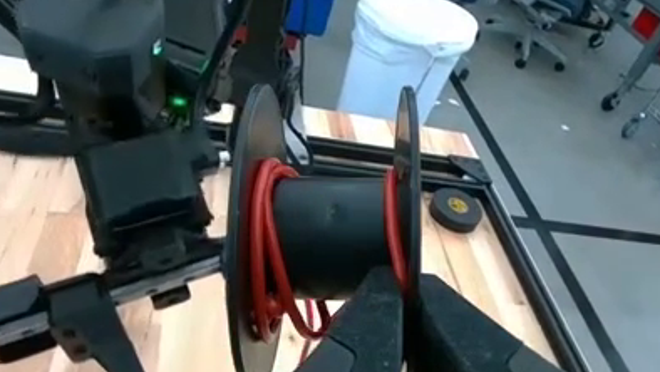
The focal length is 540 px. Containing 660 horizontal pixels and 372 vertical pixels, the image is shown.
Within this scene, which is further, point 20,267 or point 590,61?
point 590,61

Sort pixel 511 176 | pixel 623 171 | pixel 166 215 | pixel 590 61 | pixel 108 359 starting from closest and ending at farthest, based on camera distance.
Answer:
pixel 108 359
pixel 166 215
pixel 511 176
pixel 623 171
pixel 590 61

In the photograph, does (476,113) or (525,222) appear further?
(476,113)

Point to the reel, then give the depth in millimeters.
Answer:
(322, 238), 124 millimeters

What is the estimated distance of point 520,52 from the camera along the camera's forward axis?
11.576ft

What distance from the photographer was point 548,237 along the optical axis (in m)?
2.148

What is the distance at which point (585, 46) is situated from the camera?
13.795ft

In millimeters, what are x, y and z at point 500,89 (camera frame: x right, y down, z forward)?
(1001, -565, 3153)

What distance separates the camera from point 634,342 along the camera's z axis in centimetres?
180.6

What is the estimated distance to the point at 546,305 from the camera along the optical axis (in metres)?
0.677

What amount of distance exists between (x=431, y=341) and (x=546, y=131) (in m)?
3.053

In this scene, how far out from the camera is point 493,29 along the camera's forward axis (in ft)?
12.130

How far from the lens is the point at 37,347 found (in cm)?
27.7

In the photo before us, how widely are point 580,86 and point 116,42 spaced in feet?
12.385

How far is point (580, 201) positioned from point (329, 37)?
1.547 m

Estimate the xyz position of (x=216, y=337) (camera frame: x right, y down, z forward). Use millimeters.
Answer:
(-111, 150, 537)

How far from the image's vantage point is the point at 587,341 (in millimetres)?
1756

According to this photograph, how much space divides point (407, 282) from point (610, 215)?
2.642 meters
